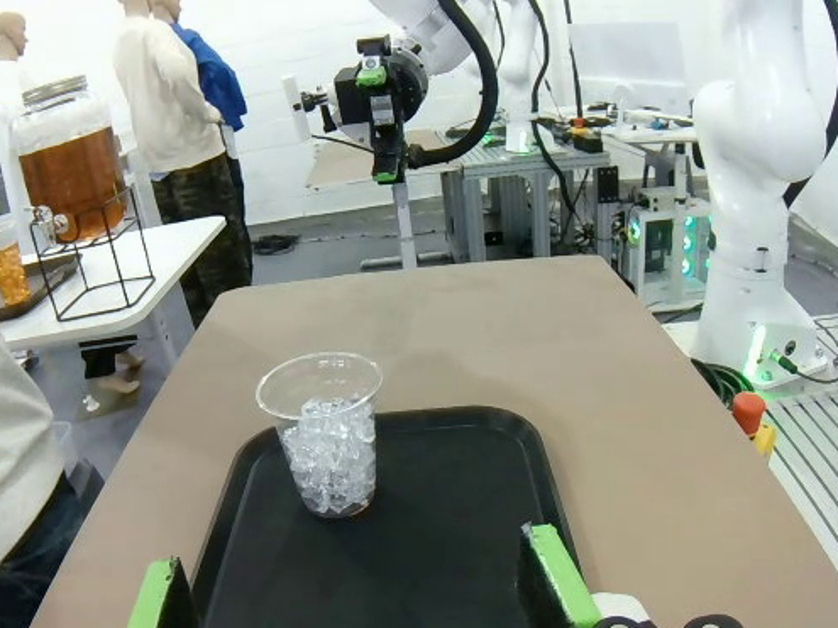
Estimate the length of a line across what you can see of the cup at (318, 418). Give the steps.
True span ≈ 12.5 cm
Endpoints: (318, 352), (318, 513)
Apparent span = 513 − 352 = 161 px
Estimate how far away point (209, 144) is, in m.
2.111
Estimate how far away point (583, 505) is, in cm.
43.7
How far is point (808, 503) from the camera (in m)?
0.506
